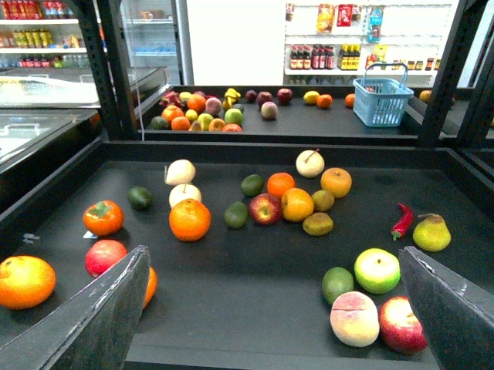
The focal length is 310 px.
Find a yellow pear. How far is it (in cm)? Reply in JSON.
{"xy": [432, 233], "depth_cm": 66.3}
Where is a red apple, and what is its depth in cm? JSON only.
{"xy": [264, 208], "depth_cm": 74.2}
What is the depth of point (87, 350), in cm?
6.9
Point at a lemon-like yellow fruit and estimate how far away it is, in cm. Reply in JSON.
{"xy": [311, 97], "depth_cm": 166.6}
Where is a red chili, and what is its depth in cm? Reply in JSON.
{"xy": [401, 220], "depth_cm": 75.6}
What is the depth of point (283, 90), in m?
1.680
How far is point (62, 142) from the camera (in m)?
0.922
